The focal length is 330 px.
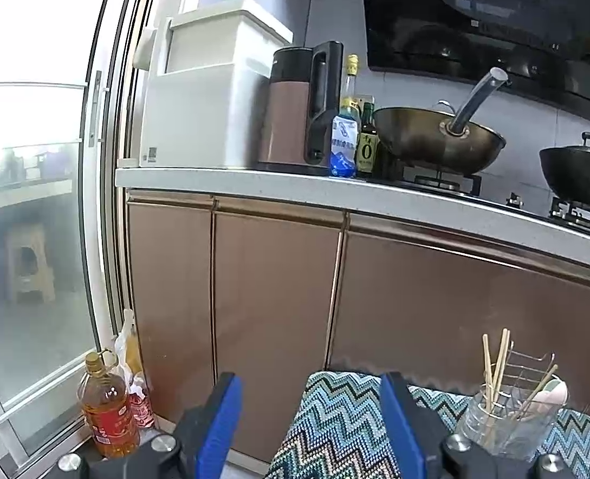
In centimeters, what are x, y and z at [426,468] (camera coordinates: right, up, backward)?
(3.3, -5.6, -6.4)

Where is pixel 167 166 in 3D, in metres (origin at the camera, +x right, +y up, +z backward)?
(-0.268, 0.161, -0.659)

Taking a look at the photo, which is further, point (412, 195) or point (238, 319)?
point (238, 319)

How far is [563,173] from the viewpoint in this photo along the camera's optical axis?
565 mm

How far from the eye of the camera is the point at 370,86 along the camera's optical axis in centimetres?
101.2

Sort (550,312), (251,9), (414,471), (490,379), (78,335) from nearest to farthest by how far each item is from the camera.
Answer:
(414,471), (490,379), (550,312), (251,9), (78,335)

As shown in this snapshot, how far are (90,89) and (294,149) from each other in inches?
24.41

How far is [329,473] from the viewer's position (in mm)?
344

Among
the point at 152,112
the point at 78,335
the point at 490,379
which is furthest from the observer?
the point at 78,335

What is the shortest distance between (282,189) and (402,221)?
20.6cm

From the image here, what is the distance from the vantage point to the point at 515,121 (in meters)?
0.853

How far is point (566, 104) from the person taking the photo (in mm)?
730

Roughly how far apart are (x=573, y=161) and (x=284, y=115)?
0.619 metres

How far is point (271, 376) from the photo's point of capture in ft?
2.169

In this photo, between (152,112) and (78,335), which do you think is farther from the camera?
(78,335)

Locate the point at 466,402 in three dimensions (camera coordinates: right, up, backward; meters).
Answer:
(0.306, -0.280, -0.480)

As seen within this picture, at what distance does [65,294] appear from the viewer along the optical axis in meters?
0.779

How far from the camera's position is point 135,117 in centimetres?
86.4

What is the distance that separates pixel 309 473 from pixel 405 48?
1084 mm

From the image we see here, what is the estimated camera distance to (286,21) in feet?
2.905

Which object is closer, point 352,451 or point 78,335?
point 352,451

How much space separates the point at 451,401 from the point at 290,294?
13.94 inches

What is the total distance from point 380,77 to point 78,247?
1058 mm
